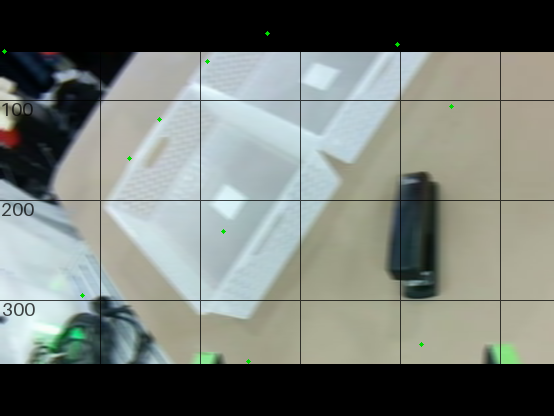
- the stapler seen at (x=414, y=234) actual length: 4.7 inches
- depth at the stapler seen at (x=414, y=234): 16.6 inches
